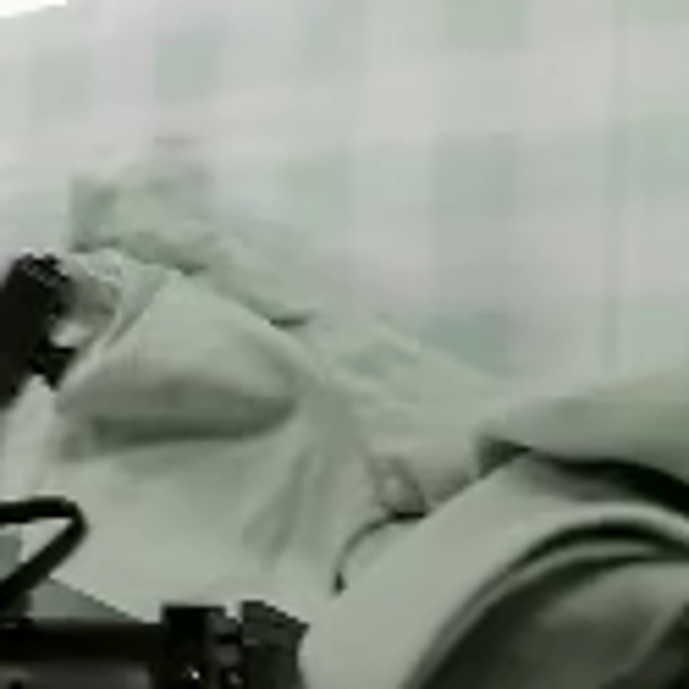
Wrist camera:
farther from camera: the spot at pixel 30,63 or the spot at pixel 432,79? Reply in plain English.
For the spot at pixel 30,63 versus the spot at pixel 432,79, the deeper object is the spot at pixel 30,63.
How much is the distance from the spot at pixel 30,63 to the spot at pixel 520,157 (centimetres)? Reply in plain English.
distance from the spot at pixel 30,63 to the spot at pixel 520,157 is roughly 29.3cm
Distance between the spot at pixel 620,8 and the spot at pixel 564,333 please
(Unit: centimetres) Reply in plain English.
As the crow flies, the spot at pixel 620,8 to the spot at pixel 564,333 is 14.4cm.
